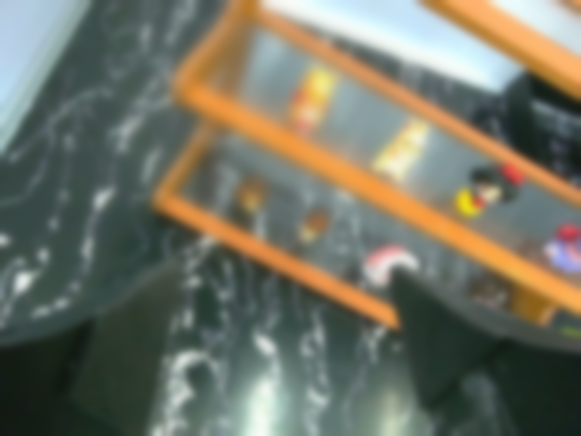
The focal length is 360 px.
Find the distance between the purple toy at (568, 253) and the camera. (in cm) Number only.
31.5
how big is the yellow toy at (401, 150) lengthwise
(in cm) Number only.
5.1
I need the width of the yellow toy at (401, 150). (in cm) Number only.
2.4
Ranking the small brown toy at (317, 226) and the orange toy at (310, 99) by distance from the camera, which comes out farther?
small brown toy
